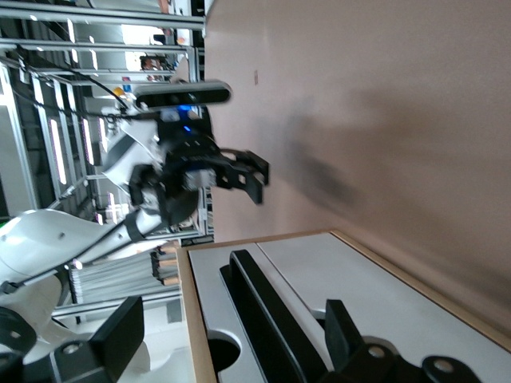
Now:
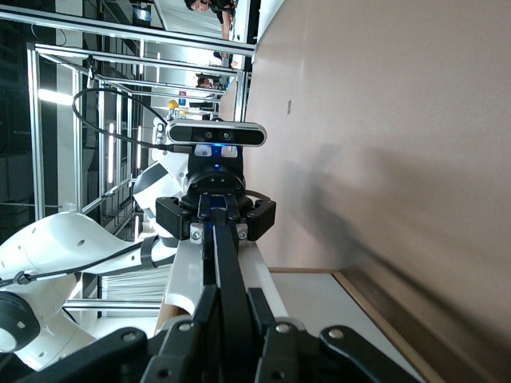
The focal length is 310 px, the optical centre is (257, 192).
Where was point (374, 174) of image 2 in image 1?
[362, 129]
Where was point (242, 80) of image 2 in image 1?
[193, 58]
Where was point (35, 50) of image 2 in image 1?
out of view
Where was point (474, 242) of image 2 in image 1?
[470, 174]
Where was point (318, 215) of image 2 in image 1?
[305, 179]
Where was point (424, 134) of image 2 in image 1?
[410, 83]
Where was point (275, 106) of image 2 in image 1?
[239, 78]
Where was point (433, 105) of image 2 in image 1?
[416, 54]
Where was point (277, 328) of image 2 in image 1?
on the gripper
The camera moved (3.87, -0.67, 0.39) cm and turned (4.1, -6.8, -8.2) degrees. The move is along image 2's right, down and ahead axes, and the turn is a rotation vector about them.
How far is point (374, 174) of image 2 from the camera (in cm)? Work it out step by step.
Same point in image 1: (362, 129)
Lens distortion: small
Without the rotation = (362, 129) rotated by (-4.1, 6.8, 8.2) degrees = (410, 168)
Disparity in x = 410 − 374 = 36 px
Pixels from centre = 410 − 257 = 153 px
Depth = (focal length × move right − pixels from centre × move ahead) ÷ disparity = (310 × 3.87 − 153 × 0.39) ÷ 36 = (1199.7 − 59.67) ÷ 36 = 1140.03 ÷ 36 = 31.7 cm
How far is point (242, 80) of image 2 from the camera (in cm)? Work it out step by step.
Same point in image 1: (193, 58)
Lens distortion: small
Without the rotation = (193, 58) rotated by (-4.1, 6.8, 8.2) degrees = (249, 80)
Disparity in x = 249 − 242 = 7 px, too small to triangulate
Depth ≈ 174.8 cm
